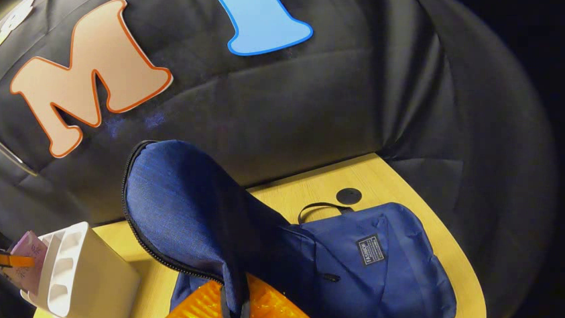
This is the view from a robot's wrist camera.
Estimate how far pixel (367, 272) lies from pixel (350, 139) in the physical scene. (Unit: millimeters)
337 mm
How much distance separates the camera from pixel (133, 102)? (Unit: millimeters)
335 mm
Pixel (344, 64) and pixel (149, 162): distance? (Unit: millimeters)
414 mm
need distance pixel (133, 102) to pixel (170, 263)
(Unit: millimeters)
386 mm
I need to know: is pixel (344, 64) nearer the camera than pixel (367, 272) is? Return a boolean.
false
